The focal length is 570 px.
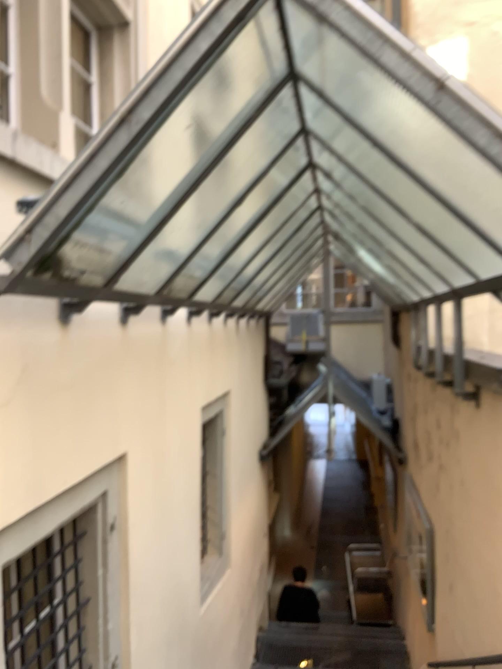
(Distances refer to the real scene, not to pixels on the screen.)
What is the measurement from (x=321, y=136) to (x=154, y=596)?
2.65 m

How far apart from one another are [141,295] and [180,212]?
0.52m

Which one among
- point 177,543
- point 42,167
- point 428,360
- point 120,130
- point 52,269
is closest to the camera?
point 120,130

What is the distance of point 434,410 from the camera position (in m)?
4.34

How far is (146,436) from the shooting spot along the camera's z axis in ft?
10.3

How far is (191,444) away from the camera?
4.06 metres

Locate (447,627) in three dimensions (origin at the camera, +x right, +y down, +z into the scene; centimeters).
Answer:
(139, 211, 403)

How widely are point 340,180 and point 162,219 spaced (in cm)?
108

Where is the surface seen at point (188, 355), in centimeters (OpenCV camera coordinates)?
(-45, 16, 401)

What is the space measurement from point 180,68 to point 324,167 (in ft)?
4.94

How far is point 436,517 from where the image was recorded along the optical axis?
14.3 feet

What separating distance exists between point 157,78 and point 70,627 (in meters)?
2.37

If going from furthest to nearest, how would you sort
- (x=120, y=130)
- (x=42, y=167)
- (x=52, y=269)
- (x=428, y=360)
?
1. (x=428, y=360)
2. (x=42, y=167)
3. (x=52, y=269)
4. (x=120, y=130)

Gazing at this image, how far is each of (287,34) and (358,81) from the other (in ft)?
0.94

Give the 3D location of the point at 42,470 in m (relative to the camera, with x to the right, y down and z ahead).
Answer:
(-0.76, 0.50, 2.05)

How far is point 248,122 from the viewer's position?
211 centimetres

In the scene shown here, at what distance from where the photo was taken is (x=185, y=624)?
153 inches

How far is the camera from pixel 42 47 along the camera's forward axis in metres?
2.33

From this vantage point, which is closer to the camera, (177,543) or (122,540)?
(122,540)

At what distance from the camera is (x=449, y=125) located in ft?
4.67

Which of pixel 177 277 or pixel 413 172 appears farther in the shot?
pixel 177 277

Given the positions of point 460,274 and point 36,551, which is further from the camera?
point 460,274

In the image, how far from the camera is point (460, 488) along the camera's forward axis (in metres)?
3.58
